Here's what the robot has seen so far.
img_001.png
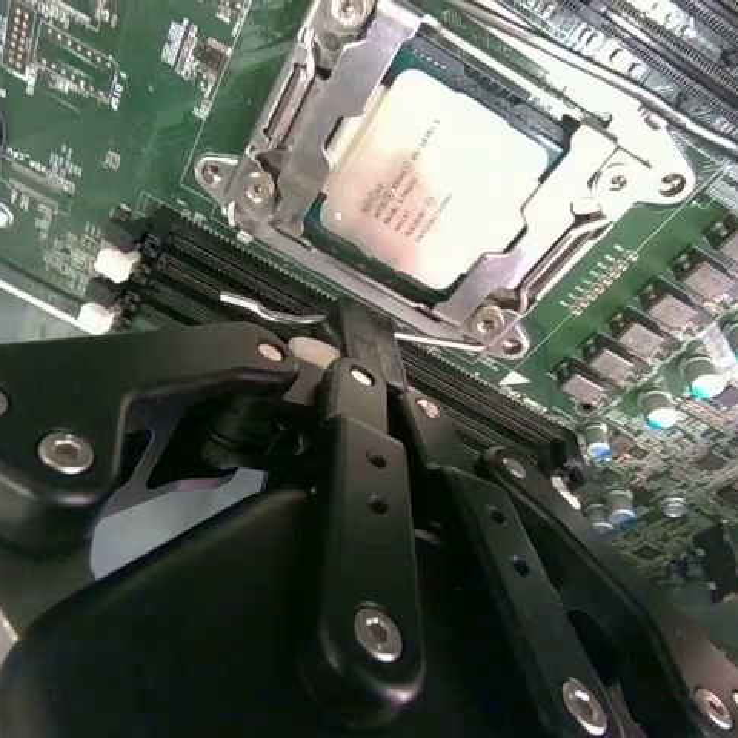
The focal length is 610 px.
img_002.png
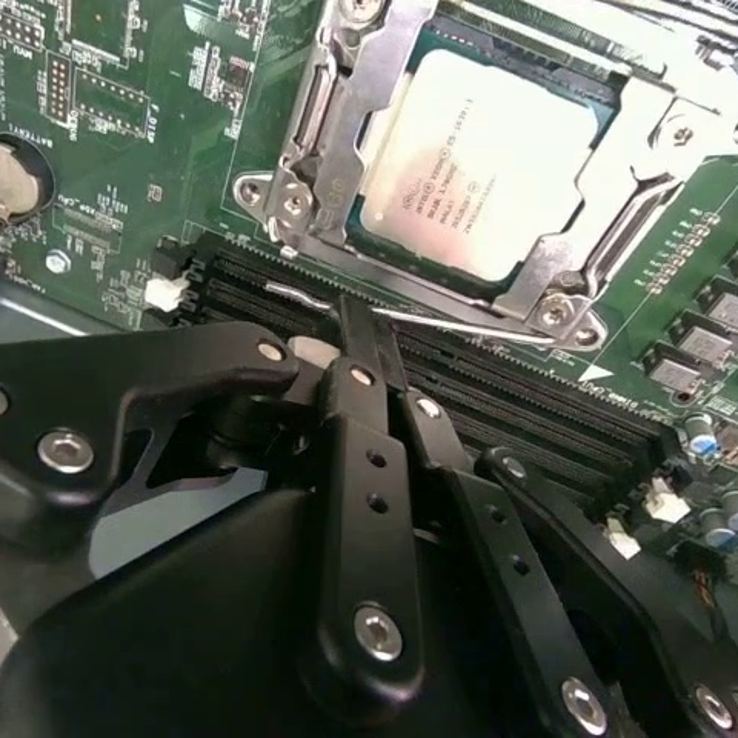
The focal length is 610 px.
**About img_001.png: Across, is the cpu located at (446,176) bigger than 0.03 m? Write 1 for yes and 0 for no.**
1

